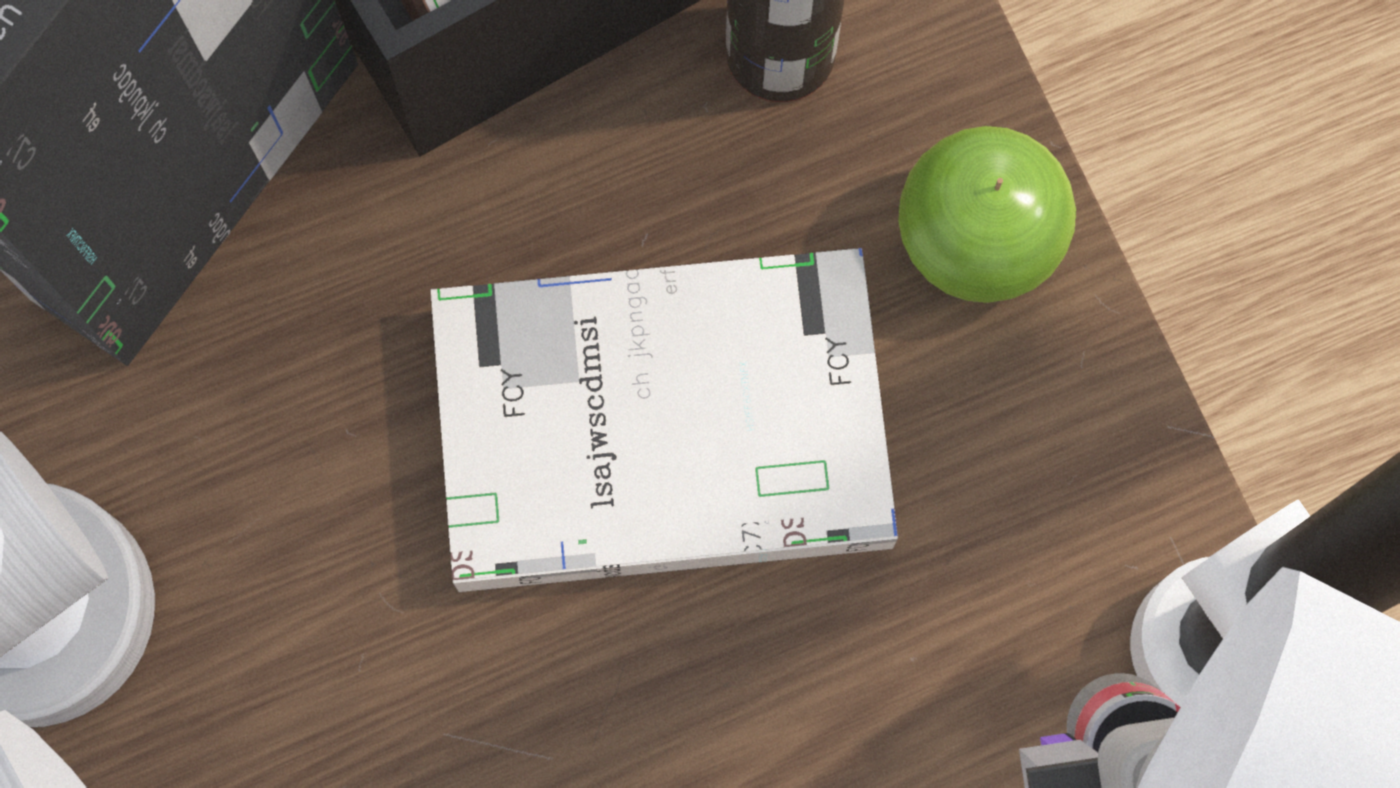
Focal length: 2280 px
- From this vantage point, how far off is the book seen at [661, 420]? Use cm. Return JSON.
- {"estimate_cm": 102.8}
- Compared with the spot at pixel [171, 620], is the spot at pixel [6, 545] farther from the camera? Return JSON.
- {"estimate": false}
- how far away is the spot at pixel [130, 534] from the camera in this shot
Use cm. Return JSON.
- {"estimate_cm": 103.5}
- Give the depth of the spot at pixel [96, 585] relative to the camera. Use cm. Return JSON.
- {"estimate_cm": 92.2}
